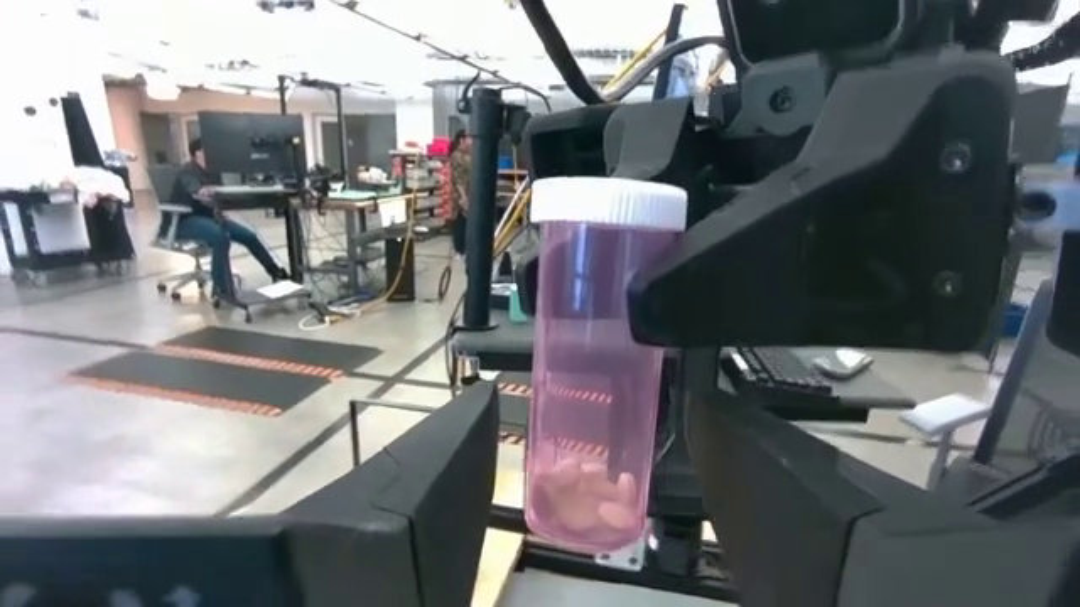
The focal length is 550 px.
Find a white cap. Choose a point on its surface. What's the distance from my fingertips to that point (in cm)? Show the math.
Where the fingertips would meet: pixel (595, 404), depth ~ 11.0 cm
White cap: pixel (610, 201), depth ~ 8.8 cm
Forward = object depth - fingertip depth = 8.8 - 11.0 = -2.2 cm
Right of the fingertips ~ 0.0 cm
Down from the fingertips ~ -3.6 cm
Straight-line distance = sqrt(forward**2 + right**2 + down**2) = sqrt((-2.2)**2 + 0.0**2 + (-3.6)**2) = 4.2 cm
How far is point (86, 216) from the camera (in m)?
4.703
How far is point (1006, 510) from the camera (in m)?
0.473
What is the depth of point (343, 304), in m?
4.306
